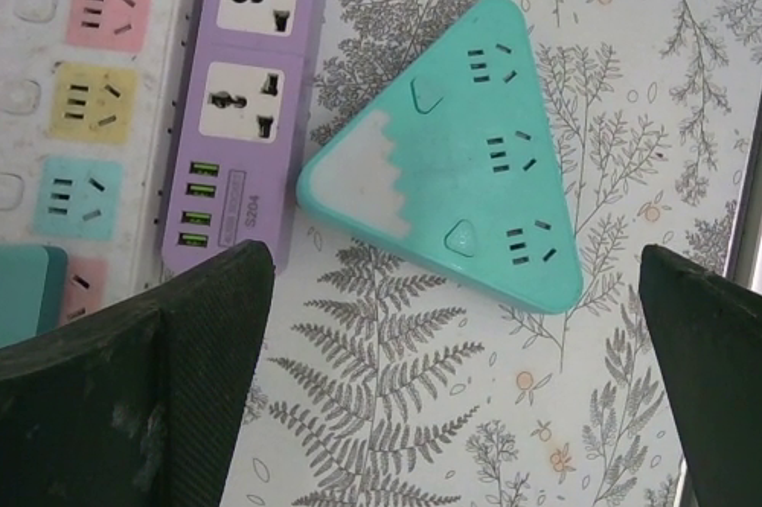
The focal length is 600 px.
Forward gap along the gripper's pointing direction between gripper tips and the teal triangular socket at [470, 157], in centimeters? ~9.8 centimeters
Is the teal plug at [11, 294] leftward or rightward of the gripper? left
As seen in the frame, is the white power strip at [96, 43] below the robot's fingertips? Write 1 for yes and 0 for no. 0
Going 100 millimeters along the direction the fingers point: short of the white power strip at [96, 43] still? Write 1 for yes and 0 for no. 1
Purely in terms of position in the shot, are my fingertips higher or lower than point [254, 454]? higher
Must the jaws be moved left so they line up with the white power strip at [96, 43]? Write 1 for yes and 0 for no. 1
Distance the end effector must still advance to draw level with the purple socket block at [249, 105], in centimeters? ~11.4 centimeters
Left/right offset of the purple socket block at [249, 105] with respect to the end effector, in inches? 3.6 inches to the left
